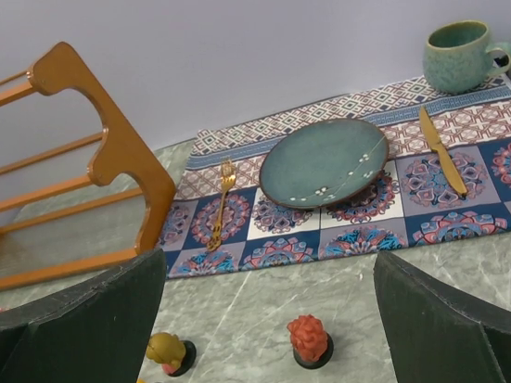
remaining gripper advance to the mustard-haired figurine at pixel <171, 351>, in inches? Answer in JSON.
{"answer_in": 2.6}
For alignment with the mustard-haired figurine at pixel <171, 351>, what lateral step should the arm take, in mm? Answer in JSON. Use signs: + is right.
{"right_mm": -124}
